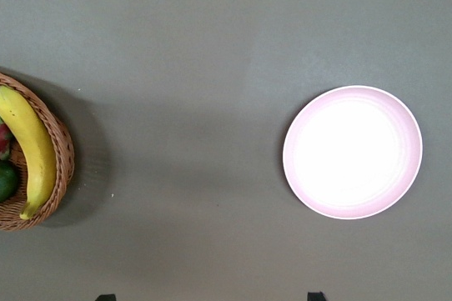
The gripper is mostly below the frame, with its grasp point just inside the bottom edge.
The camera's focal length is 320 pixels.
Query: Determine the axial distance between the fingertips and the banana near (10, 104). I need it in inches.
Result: Roughly 11.0 in.
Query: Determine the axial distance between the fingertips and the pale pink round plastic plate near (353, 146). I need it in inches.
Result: Roughly 12.7 in.
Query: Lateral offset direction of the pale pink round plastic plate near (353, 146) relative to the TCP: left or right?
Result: Hmm, right.
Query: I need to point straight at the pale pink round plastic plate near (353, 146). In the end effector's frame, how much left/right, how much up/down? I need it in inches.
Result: Go 7.5 in to the right and 2.9 in up.
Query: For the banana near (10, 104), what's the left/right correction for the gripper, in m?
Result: My estimate is 0.282 m to the left.
